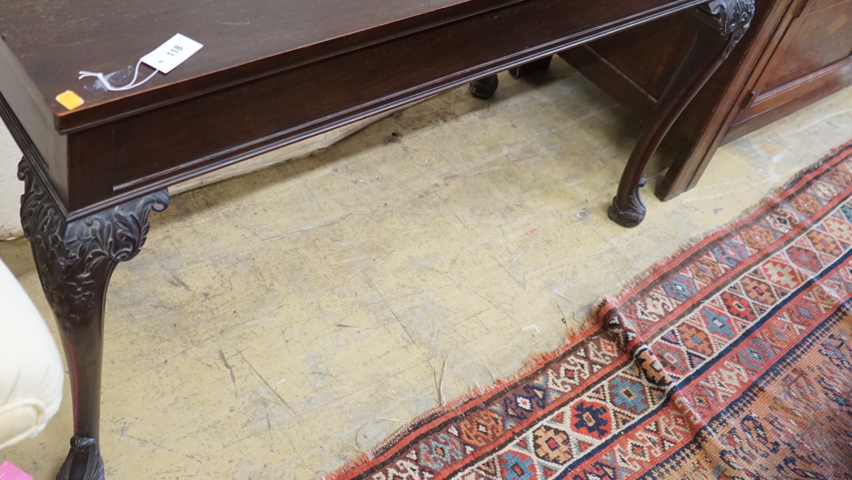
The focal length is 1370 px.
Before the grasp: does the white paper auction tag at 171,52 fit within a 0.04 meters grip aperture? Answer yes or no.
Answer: Yes.
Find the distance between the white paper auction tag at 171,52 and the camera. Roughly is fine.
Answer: 1.6 meters.
